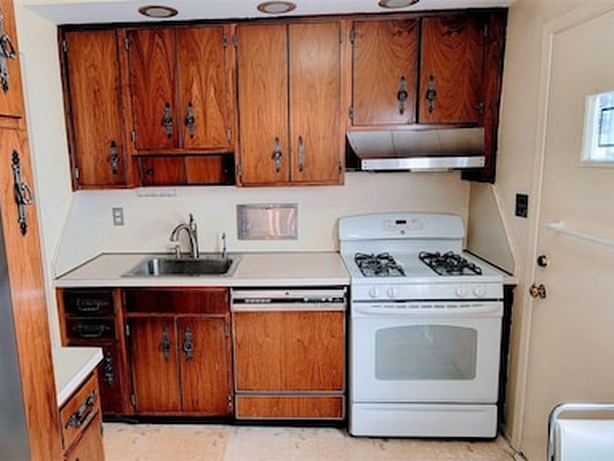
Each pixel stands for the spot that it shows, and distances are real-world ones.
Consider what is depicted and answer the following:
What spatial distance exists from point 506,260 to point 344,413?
3.97ft

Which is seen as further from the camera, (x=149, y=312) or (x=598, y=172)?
(x=149, y=312)

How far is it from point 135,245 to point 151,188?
41cm

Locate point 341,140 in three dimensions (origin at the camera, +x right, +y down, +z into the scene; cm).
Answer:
(18, -51, 265)

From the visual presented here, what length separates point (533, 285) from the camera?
231 cm

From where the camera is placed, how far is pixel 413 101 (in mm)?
2627

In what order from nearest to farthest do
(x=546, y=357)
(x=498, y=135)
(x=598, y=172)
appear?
(x=598, y=172) → (x=546, y=357) → (x=498, y=135)

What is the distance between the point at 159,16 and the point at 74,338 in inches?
72.1

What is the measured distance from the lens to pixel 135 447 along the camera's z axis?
8.07 feet

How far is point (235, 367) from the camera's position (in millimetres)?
2567

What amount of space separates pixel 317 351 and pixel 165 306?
2.85 feet

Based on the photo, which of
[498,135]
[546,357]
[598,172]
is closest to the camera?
[598,172]

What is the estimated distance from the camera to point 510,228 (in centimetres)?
252

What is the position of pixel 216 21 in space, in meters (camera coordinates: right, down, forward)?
(-0.50, -1.14, 2.51)

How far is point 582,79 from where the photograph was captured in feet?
6.26

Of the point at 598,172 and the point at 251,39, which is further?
the point at 251,39

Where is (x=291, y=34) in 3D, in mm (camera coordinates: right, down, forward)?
(-92, -1069, 2542)

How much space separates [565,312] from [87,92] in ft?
8.65

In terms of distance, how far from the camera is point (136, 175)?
2.69 meters

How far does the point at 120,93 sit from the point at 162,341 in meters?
1.42

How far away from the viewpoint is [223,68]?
8.39 feet

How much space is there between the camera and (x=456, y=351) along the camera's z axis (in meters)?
2.51

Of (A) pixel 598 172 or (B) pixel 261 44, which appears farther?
(B) pixel 261 44
